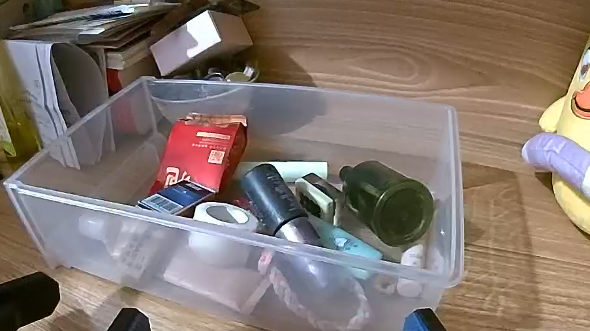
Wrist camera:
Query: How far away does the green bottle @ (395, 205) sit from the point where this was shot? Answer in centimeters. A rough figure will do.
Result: 22 cm
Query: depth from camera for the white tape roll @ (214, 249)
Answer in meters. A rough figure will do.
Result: 0.18 m
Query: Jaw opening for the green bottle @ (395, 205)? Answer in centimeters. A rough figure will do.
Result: 4 cm
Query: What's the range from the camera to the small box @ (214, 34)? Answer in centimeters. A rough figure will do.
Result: 33 cm
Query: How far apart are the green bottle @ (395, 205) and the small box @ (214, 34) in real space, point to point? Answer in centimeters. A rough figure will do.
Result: 22 cm
